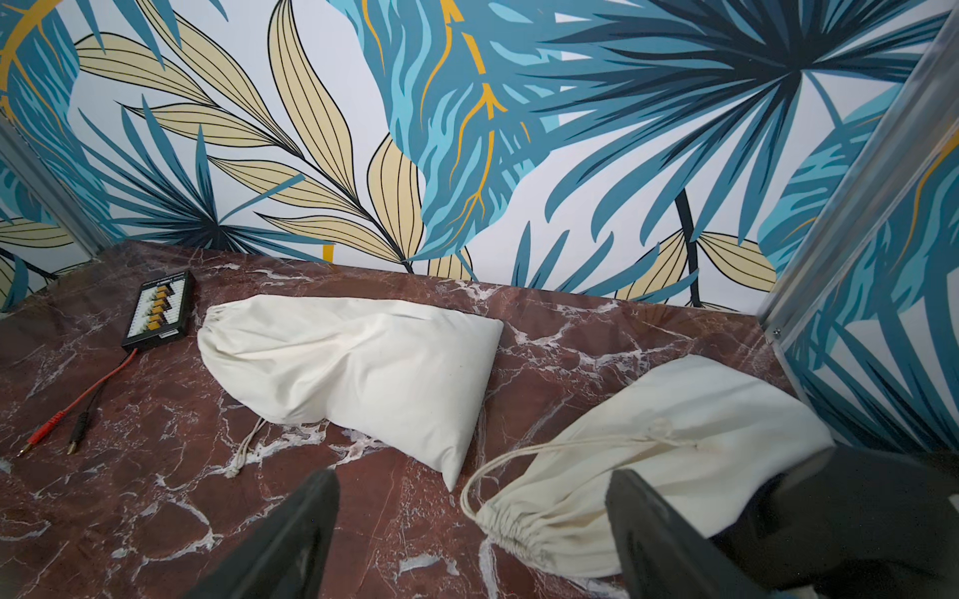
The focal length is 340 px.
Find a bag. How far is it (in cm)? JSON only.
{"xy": [384, 367], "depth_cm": 30.8}
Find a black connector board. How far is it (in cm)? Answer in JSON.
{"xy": [158, 321], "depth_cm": 47.0}
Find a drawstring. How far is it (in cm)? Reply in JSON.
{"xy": [238, 464], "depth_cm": 34.1}
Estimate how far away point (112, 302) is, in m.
0.53
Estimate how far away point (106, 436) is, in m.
0.37
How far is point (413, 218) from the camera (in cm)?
50.9
